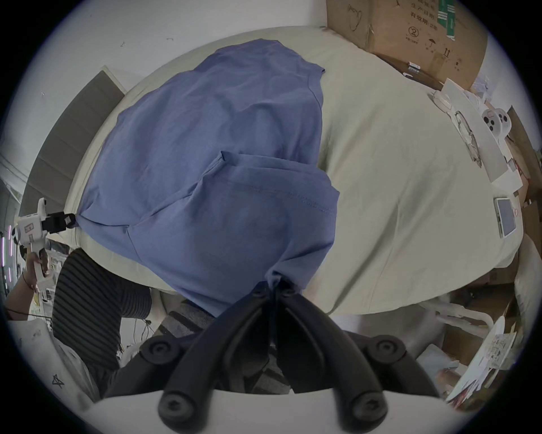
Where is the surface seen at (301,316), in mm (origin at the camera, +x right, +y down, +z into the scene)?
(15, 48, 68)

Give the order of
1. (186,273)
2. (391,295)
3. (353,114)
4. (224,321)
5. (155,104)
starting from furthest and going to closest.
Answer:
(155,104) → (353,114) → (186,273) → (391,295) → (224,321)

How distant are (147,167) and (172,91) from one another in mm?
175

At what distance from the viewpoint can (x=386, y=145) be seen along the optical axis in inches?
5.58

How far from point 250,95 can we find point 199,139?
96 mm

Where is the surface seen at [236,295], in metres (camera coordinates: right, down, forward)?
(-0.031, 0.070, 0.131)

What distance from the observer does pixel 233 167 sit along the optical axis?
15.2cm

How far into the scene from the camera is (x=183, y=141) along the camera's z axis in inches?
7.14

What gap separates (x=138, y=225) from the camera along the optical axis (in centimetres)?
16.1

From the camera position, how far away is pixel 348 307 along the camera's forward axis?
0.117 metres

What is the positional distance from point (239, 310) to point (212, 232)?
88mm

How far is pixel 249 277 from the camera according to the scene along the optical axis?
0.133 metres

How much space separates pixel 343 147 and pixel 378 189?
0.189 ft

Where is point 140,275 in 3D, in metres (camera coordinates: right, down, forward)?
(-0.176, 0.078, 0.160)

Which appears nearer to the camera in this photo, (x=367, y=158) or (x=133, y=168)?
(x=367, y=158)

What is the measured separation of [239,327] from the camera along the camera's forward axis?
61 mm

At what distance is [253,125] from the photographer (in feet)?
0.545

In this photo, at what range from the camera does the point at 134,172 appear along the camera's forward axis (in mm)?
184

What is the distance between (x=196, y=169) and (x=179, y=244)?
0.282 feet

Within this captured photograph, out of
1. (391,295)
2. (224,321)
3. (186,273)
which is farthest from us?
(186,273)

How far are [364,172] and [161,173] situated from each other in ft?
0.788

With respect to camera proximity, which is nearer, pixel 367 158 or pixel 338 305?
pixel 338 305

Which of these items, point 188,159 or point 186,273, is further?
point 188,159
